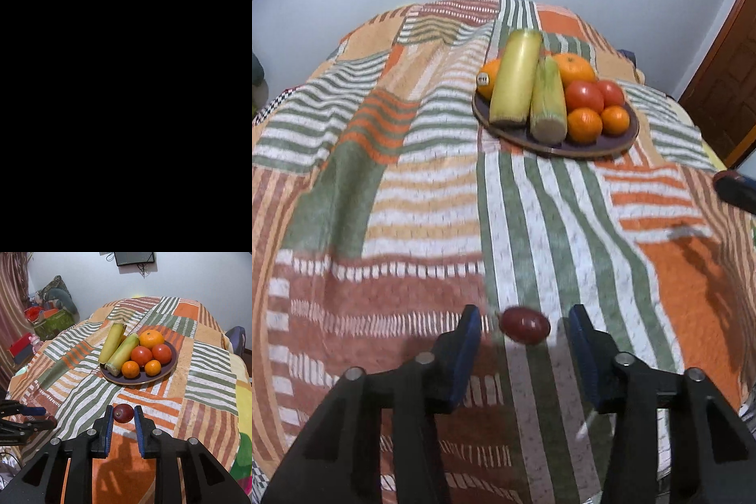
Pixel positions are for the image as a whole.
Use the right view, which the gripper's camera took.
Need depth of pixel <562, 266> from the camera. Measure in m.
0.145 metres.
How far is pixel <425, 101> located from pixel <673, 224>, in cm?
28.8 centimetres.
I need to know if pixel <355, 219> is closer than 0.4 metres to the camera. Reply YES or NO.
YES.
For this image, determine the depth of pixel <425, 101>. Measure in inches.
9.4 inches.
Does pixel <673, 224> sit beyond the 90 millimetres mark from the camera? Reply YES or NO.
YES.
